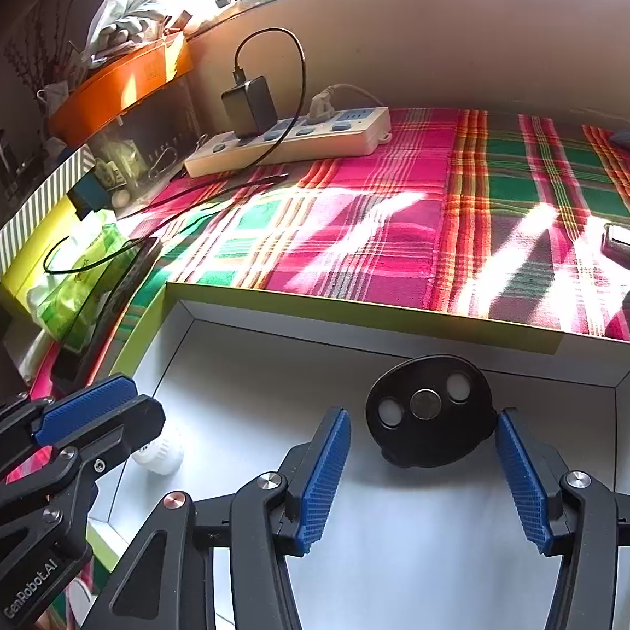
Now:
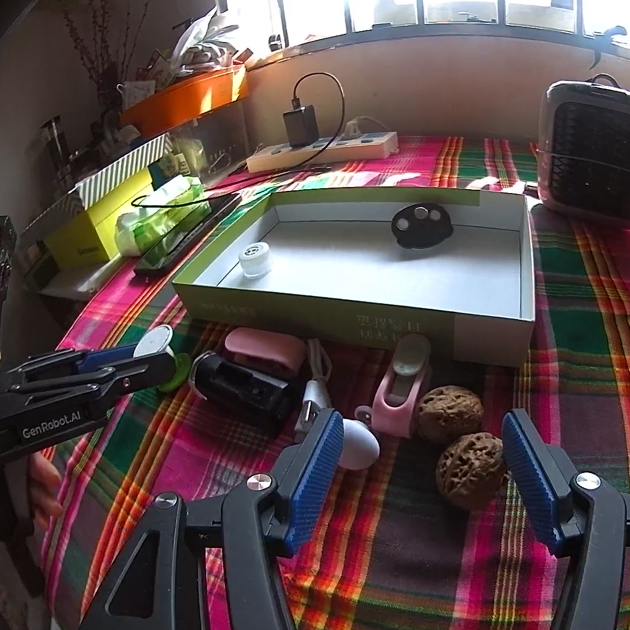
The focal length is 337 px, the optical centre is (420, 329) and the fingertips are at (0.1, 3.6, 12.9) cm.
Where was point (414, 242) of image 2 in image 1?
[415, 455]
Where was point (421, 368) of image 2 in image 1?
out of view
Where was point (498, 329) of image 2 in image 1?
out of view
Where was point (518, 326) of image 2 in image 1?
out of view
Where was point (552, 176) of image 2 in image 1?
out of view
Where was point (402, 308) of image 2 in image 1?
out of view
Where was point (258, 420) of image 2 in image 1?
out of view
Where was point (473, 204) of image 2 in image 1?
[541, 351]
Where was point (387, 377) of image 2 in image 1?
out of view
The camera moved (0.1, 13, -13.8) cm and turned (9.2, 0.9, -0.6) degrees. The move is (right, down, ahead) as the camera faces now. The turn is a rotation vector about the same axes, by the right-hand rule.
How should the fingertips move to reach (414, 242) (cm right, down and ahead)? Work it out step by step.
Same point in image 1: (415, 455)
Lens distortion: small
Corrected for the turn = (415, 455) rotated by (-9.2, -0.9, 0.6) degrees = (407, 521)
Parallax in y = 521 - 242 = 279 px
Pixels from centre = 521 - 329 = 192 px
Depth = (focal length × move down - pixels from centre × move ahead) / parallax = (337 × 13 - 192 × (-13.8)) / 279 = (4381 - (-2649.6)) / 279 = 7030.6 / 279 = 25.2 cm
Right of the camera ≈ -0.4 cm
Down from the camera ≈ -6.7 cm
Offset = (right, down, depth) - fingertips = (-0.4, -6.7, 25.2) - (0.1, 3.6, 12.9) = (-0.5, -10.3, 12.3) cm
Is that point where the fingertips would close? no
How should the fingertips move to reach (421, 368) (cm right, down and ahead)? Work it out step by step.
Same point in image 1: out of view, so can't triangulate
Depth by eye ≈ 15.6 cm
Right of the camera = (x - centre x) × depth / focal length = (421 - 420) × 15.6 / 337 = 0.0 cm
Down from the camera = (y - centre y) × depth / focal length = (368 - 329) × 15.6 / 337 = 1.8 cm
Offset = (right, down, depth) - fingertips = (0.0, 1.8, 15.6) - (0.1, 3.6, 12.9) = (-0.1, -1.8, 2.7) cm
Is that point where the fingertips would close? no
